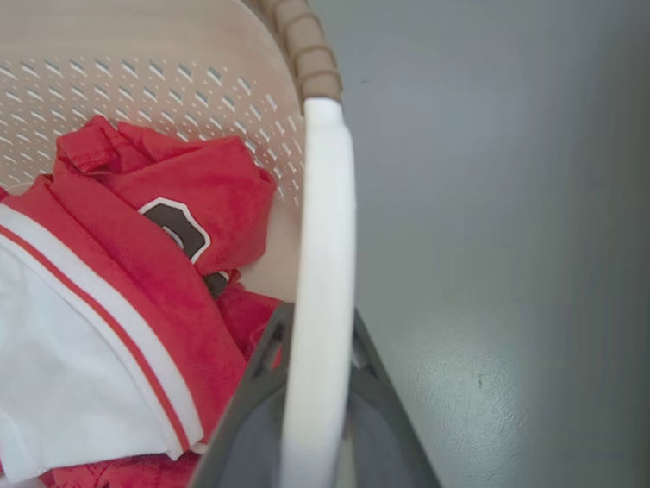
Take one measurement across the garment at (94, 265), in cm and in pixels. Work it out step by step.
Physical size ~ 14.8 cm
Edges: (62, 466), (116, 130)
Apparent size = sqrt((116 - 62)**2 + (466 - 130)**2) = 340 px
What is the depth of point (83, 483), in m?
0.17
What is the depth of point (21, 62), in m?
0.17
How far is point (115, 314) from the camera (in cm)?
16.8
